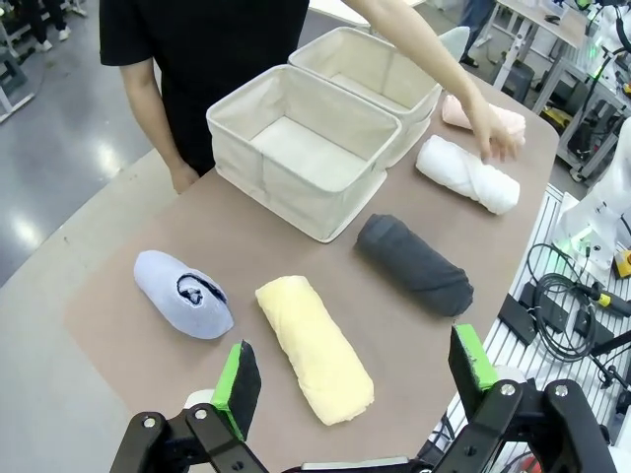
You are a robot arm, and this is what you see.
Q1. I'd like to know which is nearer the camera: the spot at pixel (584, 154) or the spot at pixel (27, 84). Reply in plain English.
A1. the spot at pixel (584, 154)

Q2. What depth would a depth sensor at the camera report for the spot at pixel (72, 166)? Reply in plain English.
A2. Its depth is about 1.8 m.

Q3. What is the depth value of the spot at pixel (601, 97)? Reply in plain English.
A3. 1.5 m, roughly.

Q4. How far back is the spot at pixel (541, 31) relative to the spot at pixel (519, 401), as seen by the camera? Reply in plain English.
A4. 2.4 m, approximately.

Q5. Please tell me the depth of the spot at pixel (55, 33) as seen from the camera. Reply in plain English.
A5. I'd say 2.6 m.

